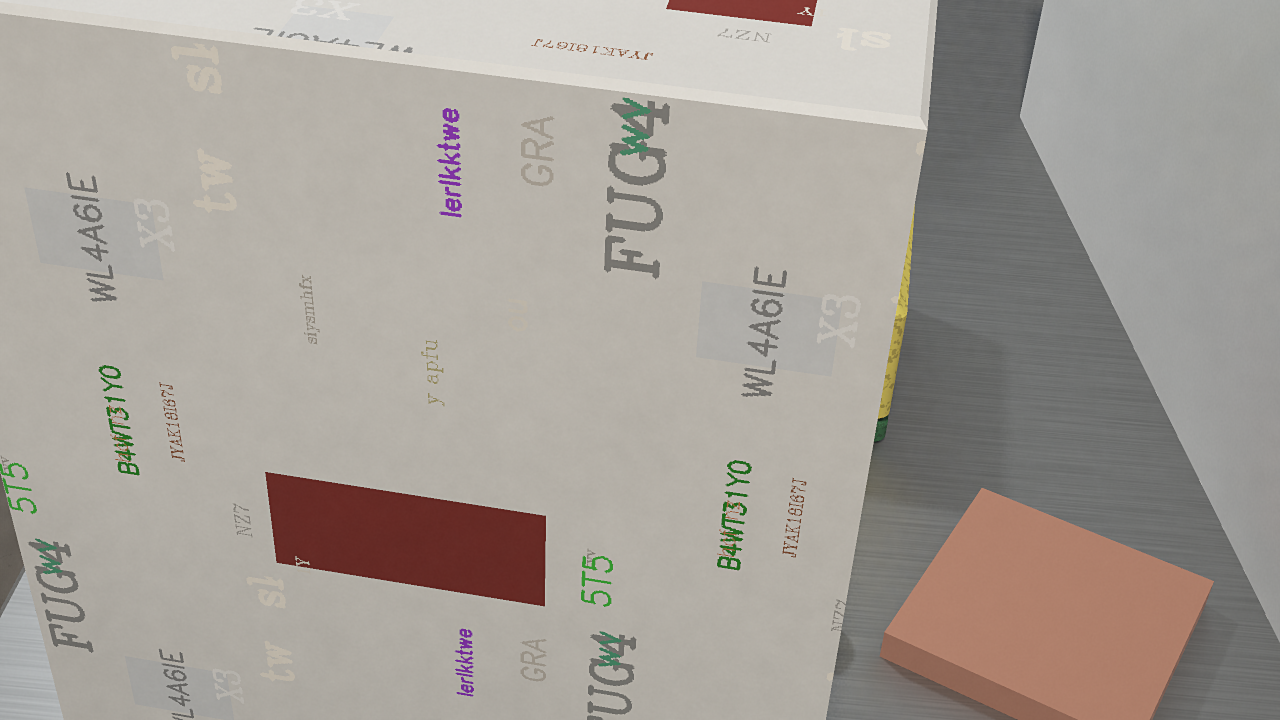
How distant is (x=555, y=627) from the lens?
19.4 centimetres

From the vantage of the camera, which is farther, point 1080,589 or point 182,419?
point 1080,589

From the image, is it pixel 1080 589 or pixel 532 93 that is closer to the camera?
pixel 532 93

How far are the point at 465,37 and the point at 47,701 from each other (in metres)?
0.204

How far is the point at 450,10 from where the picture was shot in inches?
6.29

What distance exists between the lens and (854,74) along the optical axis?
153 mm

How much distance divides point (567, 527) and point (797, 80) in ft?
0.196

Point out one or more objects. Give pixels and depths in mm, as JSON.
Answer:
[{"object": "tile", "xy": [1046, 618], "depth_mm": 328}]

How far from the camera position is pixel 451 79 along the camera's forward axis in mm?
152

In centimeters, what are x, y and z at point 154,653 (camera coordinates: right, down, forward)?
(-6.2, 3.8, 21.1)

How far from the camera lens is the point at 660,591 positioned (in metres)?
0.188

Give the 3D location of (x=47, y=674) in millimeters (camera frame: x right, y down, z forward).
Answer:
(-113, 60, 314)

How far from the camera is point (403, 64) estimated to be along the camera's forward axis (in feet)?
0.500

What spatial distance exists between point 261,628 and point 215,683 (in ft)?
0.046

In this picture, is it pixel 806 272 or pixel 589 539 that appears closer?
pixel 806 272

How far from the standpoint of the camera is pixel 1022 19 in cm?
56.2

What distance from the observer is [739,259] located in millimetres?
159

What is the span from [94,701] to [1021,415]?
0.784ft
